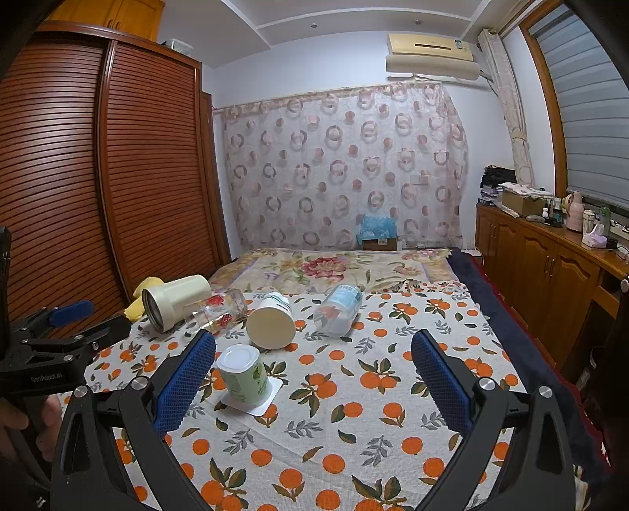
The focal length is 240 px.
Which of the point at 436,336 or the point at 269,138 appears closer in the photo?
the point at 436,336

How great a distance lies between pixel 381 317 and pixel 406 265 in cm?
98.4

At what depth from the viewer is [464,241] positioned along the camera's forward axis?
6.547ft

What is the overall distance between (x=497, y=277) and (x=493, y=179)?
83.0 centimetres

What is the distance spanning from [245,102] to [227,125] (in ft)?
0.99

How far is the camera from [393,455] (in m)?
0.17

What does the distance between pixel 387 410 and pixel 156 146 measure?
133.1 cm

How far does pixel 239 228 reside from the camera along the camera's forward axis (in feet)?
8.06

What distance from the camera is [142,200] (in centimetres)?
87.5

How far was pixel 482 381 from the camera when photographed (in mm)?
62

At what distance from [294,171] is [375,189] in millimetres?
764

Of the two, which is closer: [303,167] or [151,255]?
[151,255]

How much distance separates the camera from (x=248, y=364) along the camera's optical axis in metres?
0.23

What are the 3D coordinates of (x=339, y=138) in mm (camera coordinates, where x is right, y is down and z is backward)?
(231, -1144, -1959)

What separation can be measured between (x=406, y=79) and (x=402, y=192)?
3.632 feet

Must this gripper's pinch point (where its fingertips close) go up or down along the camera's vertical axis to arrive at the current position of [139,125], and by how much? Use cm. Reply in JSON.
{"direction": "up", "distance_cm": 69.0}

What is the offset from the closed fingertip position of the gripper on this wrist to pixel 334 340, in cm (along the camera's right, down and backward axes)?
(3.1, 7.6, -22.1)

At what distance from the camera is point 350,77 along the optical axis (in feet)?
5.63

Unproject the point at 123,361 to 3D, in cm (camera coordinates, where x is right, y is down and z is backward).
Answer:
(-33.4, 16.9, -30.3)

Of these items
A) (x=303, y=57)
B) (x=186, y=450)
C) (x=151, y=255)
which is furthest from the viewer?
(x=303, y=57)

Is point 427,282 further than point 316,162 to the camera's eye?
No

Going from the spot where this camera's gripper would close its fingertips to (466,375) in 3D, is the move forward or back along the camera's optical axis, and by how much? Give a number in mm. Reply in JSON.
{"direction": "back", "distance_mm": 58}

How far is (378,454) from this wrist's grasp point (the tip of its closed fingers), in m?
0.16

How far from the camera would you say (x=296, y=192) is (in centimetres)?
221.6

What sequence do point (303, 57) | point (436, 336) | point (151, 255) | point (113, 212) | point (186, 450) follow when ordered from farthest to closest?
1. point (303, 57)
2. point (151, 255)
3. point (113, 212)
4. point (436, 336)
5. point (186, 450)

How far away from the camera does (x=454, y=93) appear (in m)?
1.53

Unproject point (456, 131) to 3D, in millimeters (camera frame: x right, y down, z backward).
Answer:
(1283, -1199, -1652)
